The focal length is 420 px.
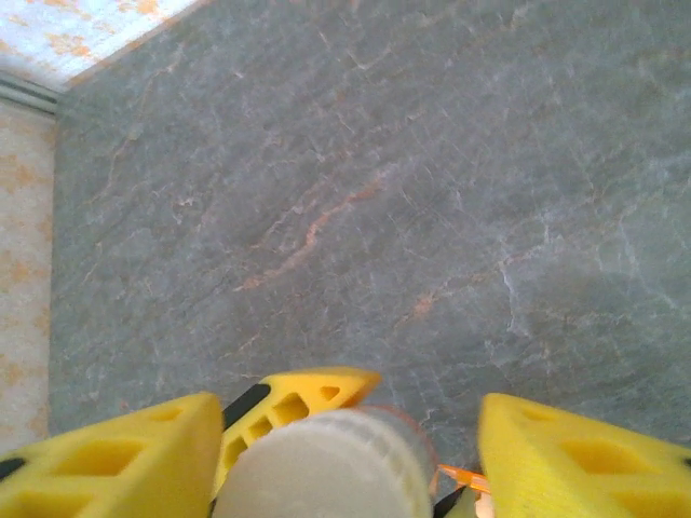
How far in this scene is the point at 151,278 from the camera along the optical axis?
1.523 ft

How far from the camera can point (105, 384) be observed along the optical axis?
1.624 feet

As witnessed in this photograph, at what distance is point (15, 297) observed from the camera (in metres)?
0.59

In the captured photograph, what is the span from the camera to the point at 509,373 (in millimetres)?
267

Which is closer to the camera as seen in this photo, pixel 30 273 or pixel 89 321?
pixel 89 321

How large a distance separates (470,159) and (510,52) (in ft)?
0.25

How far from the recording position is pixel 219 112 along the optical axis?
1.405ft

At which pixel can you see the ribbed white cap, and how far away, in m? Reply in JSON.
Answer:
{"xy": [324, 476], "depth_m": 0.080}

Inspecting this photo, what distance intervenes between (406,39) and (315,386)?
28.5 cm

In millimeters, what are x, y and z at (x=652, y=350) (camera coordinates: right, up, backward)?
(166, -52, -230)

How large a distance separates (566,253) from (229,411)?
0.699 feet

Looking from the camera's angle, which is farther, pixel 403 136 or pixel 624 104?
pixel 403 136

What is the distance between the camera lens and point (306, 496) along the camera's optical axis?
0.08 meters

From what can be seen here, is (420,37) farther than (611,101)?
Yes

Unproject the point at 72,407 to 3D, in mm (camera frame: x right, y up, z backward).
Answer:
(-351, -192, -529)

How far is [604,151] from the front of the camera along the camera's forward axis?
0.25 metres

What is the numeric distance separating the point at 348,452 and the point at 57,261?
64.2cm

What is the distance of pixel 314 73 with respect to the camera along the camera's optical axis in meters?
0.37
